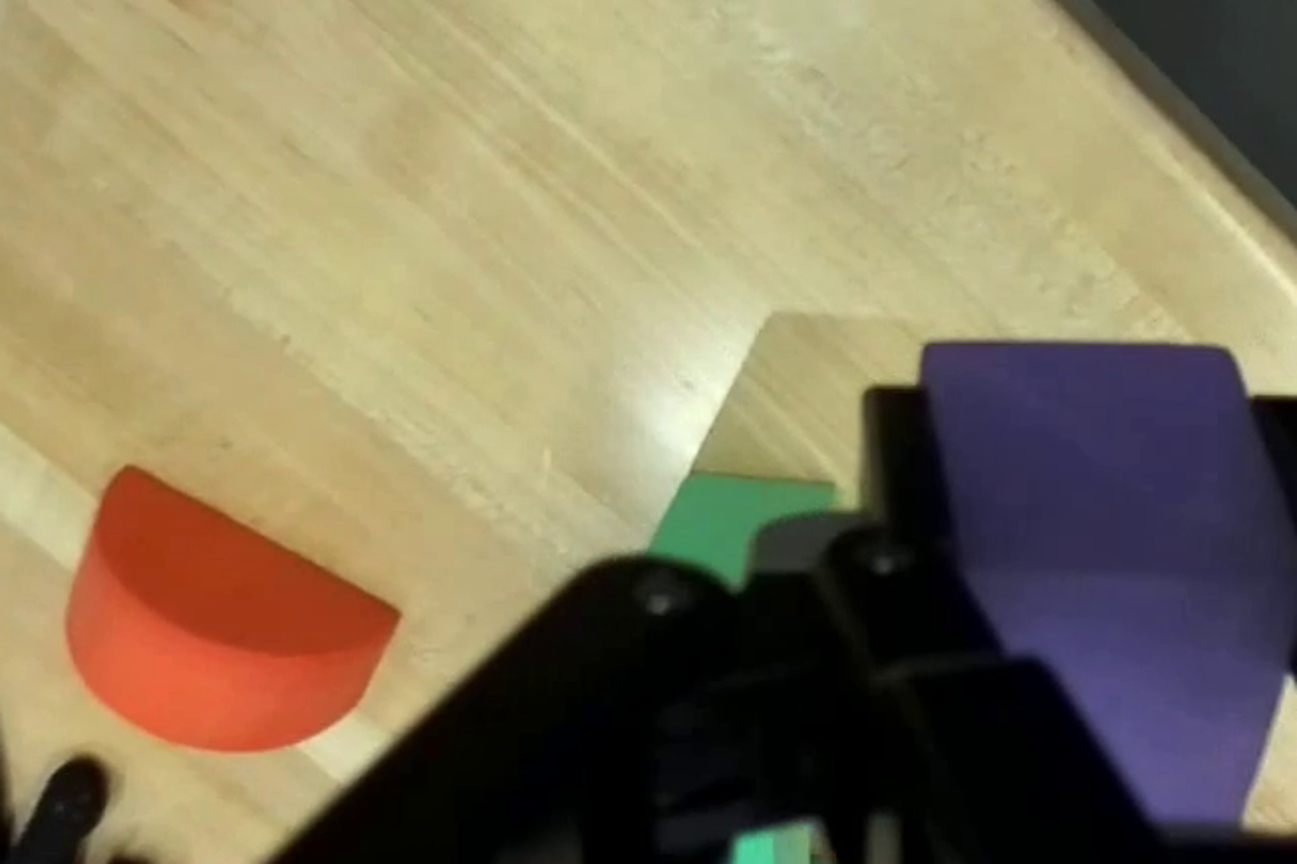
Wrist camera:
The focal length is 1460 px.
Depth estimate for the red half-round block at (231,628), please. (in centimetres)
34.8cm
How long is the red half-round block at (231,628) in reality? (in centimetres)
7.5cm
How far is it from the purple block at (1115,507) over to the red half-round block at (231,628)? (in centimetres)
27.1cm
